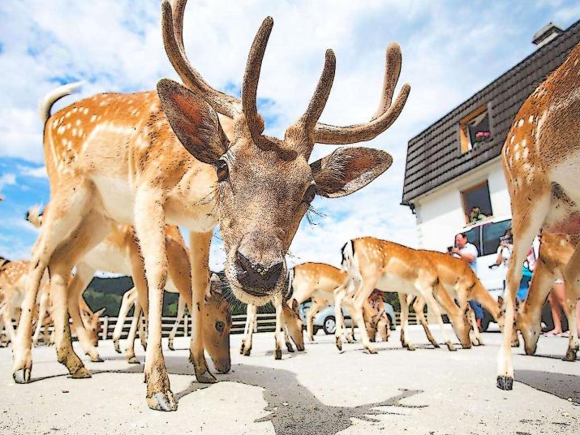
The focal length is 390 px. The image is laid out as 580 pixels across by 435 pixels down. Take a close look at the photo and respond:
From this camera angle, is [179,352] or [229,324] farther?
[179,352]

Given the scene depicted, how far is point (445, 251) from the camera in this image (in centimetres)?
1480

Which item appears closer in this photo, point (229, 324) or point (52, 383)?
point (52, 383)

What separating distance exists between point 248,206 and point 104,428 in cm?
129

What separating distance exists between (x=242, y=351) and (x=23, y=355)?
3.01 m

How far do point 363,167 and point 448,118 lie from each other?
14.4m

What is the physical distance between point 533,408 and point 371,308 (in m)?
7.04

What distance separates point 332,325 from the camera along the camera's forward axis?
49.0 ft

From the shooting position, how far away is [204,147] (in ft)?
7.93

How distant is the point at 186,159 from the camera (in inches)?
113

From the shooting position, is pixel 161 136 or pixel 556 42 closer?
pixel 161 136

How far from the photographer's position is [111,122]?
3.40 metres

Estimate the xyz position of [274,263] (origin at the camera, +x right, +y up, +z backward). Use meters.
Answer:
(-0.07, -0.21, -1.77)

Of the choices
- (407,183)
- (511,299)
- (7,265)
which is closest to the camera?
(511,299)

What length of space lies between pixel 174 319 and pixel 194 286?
30.6ft

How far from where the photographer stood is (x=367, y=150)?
2.69 meters

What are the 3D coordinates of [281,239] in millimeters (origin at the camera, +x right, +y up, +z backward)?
(-47, -109, -1983)

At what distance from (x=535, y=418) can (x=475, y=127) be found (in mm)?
15991

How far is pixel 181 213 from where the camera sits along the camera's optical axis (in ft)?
9.53

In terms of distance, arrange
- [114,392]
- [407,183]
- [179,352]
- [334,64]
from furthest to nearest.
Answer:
[407,183] → [179,352] → [114,392] → [334,64]

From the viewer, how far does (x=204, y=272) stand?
335 centimetres

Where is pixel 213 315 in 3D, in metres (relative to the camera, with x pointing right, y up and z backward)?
(-0.70, -0.89, -3.53)

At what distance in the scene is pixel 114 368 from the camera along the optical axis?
393 cm
